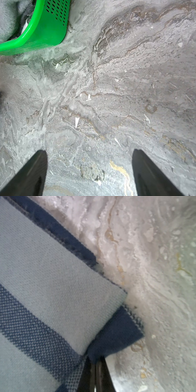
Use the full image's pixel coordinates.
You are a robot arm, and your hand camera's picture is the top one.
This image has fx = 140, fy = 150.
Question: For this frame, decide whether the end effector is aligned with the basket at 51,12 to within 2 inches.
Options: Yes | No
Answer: No

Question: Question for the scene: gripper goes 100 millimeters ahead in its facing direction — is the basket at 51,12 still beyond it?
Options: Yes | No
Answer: Yes

